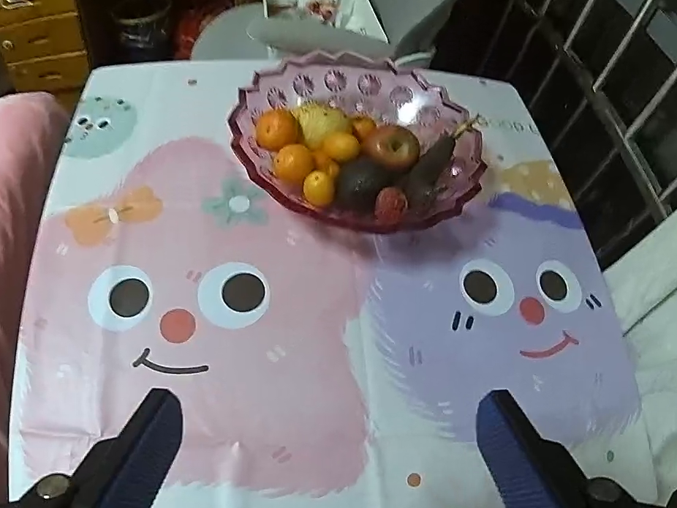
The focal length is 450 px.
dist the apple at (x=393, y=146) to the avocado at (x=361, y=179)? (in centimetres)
Approximately 8.5 centimetres.
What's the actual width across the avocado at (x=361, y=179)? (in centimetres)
I'd put it at 4.3 centimetres.
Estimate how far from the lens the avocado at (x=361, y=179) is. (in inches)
16.2 inches.
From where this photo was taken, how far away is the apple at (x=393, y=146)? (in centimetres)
Close to 46.8 centimetres.
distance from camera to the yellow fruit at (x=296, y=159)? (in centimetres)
42.6 centimetres from the camera.
